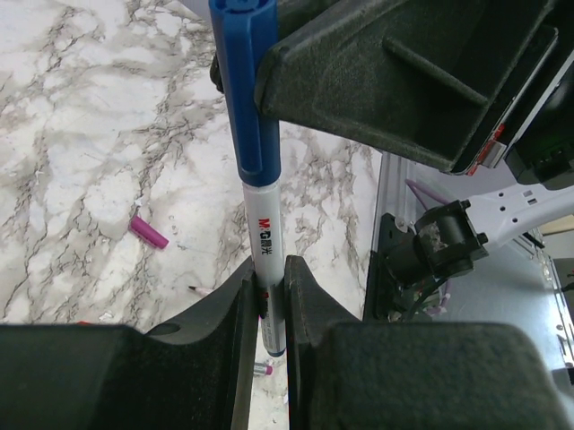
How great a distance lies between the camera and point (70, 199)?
33.2 centimetres

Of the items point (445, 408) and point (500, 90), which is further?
point (500, 90)

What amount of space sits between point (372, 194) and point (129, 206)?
15.71 inches

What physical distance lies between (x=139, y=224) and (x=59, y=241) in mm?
69

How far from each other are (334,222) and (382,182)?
0.176 metres

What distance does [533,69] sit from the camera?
10.6cm

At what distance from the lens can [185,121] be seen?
0.458 m

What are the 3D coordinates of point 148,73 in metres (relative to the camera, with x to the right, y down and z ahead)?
(-0.188, -0.193, 0.462)

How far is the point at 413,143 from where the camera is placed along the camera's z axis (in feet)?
0.358

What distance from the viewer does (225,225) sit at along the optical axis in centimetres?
41.5

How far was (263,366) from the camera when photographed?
35.0cm

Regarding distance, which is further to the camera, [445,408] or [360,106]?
[360,106]

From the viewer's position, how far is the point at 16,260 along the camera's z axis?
0.286 metres

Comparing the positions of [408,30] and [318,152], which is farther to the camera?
[318,152]

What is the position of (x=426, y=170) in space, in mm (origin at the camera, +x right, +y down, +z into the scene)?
(295, -107, 761)

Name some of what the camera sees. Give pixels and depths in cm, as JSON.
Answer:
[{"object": "blue plastic cap", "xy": [244, 90], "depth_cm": 7.0}]

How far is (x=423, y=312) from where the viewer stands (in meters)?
0.533

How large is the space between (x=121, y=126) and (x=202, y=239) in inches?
6.35
